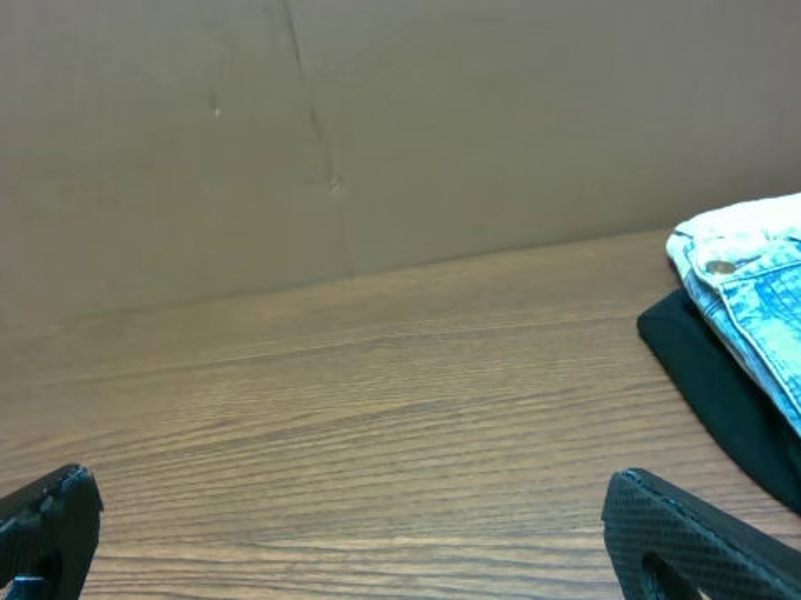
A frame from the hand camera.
Distance of the denim at (780,259) from the gripper fingertips (centimeters)? About 37.4cm straight-line.
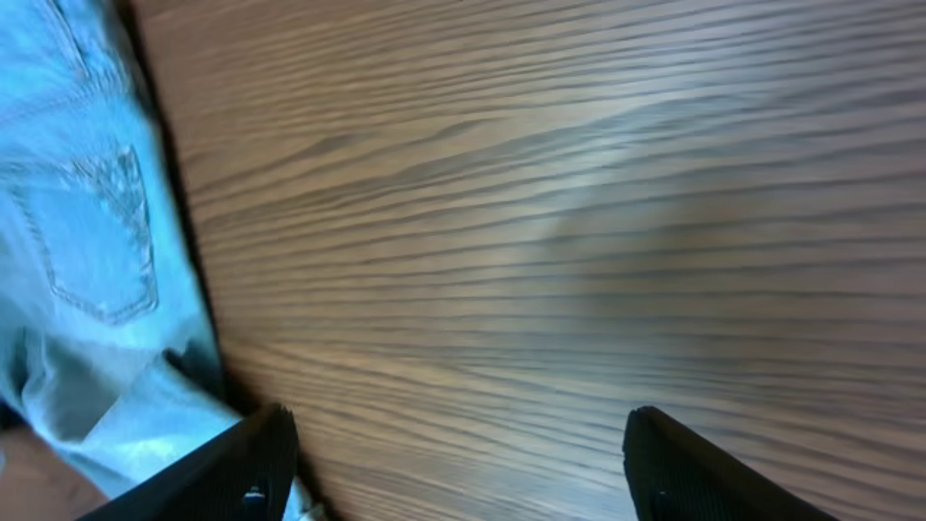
Distance of the denim at (102,298) from the gripper fingertips (centimeters)? About 36.3cm straight-line.
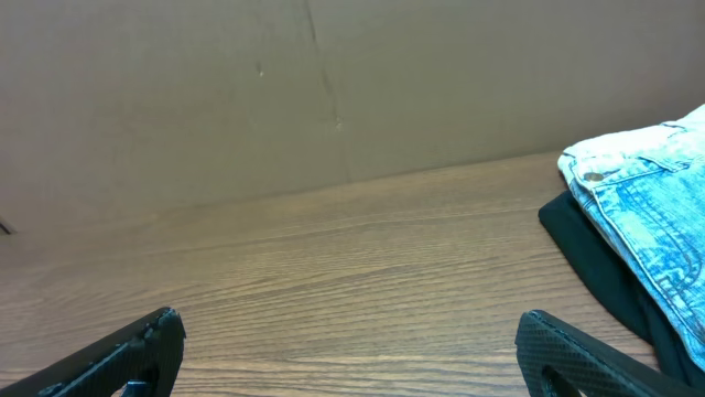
Distance of the denim at (632,171) from the gripper fingertips (centimeters)? About 37.4cm straight-line.
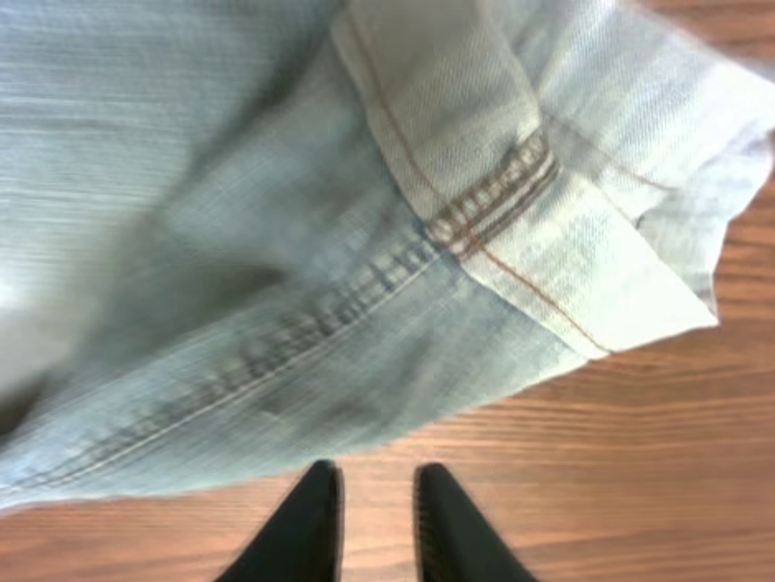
Distance of the denim at (269,221) from the gripper fingertips (centimeters)? About 9.3cm straight-line.
